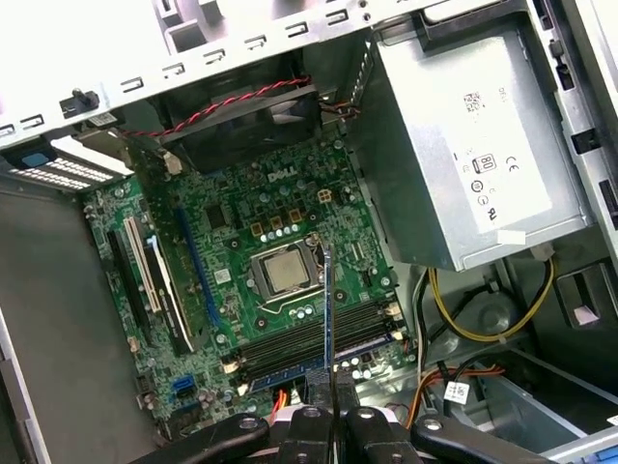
Between the grey power supply at (463, 164) and the processor socket at (287, 274), the one that comes first in depth is the grey power supply.
Measured point to point, the grey power supply at (463, 164) and pixel (91, 341) are 29.7 centimeters apart.
Between pixel (350, 319) and pixel (69, 417), the lens is nearest to pixel (69, 417).
